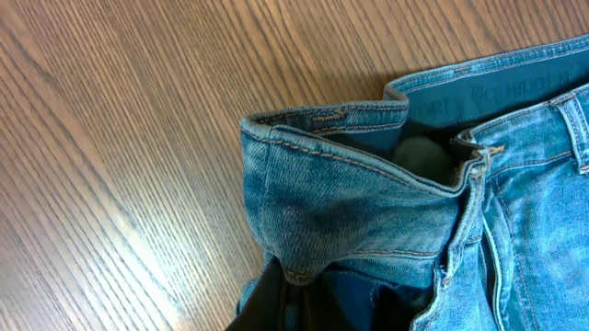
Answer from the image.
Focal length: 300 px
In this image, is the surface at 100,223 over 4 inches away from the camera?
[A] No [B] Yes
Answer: [B]
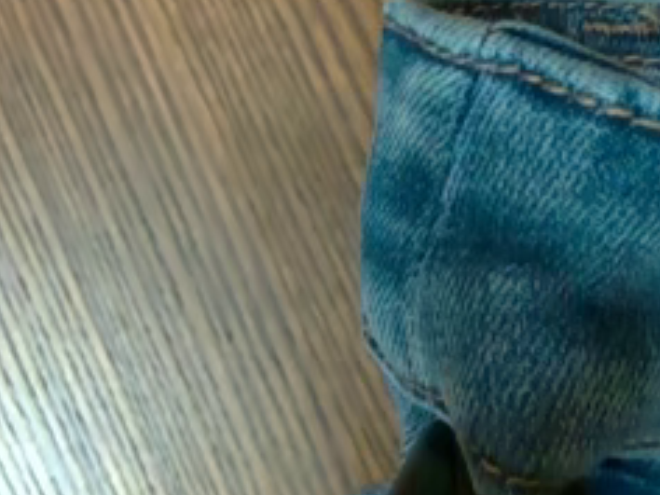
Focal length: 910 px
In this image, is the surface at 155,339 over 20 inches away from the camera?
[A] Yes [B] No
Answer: [B]
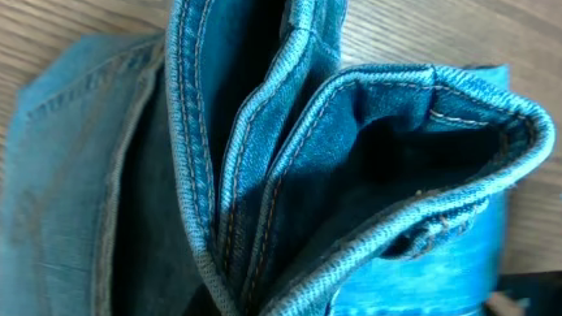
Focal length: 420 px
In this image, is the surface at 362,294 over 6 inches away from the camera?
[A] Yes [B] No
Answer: [A]
